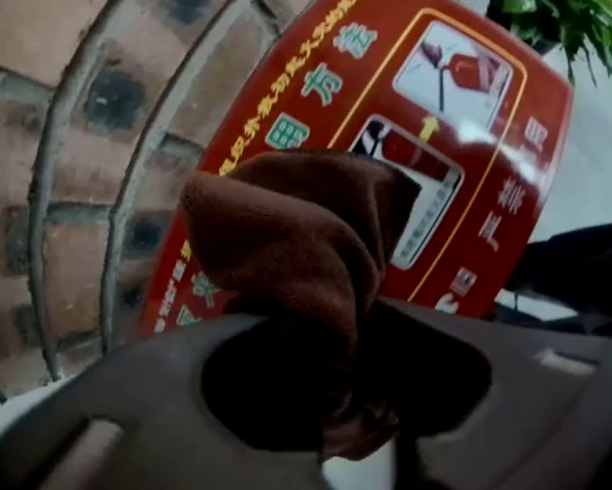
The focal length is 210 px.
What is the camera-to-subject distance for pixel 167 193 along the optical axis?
0.513ft

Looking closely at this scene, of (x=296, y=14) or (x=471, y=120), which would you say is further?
(x=296, y=14)

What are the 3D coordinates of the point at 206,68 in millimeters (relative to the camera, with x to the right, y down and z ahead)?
(-77, -119, 109)

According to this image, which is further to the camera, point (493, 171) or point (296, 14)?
point (296, 14)

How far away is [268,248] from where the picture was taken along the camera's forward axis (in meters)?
0.088

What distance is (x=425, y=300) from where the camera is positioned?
10.2 cm

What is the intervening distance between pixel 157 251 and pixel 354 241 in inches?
7.18

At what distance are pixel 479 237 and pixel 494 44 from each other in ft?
0.414

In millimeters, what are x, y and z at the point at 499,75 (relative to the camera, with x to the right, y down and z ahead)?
(113, -95, 62)

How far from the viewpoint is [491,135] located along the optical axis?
0.243ft

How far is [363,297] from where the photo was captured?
0.096 m

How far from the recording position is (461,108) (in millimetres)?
76

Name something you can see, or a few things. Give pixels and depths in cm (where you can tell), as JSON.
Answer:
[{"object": "brick wall", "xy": [70, 32]}, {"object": "fire extinguisher box", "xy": [454, 128], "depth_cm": 8.0}, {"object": "bunched brown cloth", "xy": [297, 245], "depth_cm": 8.7}]

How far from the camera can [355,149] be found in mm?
96

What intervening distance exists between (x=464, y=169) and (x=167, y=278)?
0.670 ft

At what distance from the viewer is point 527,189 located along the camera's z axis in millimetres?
73

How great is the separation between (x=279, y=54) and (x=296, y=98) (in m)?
0.035
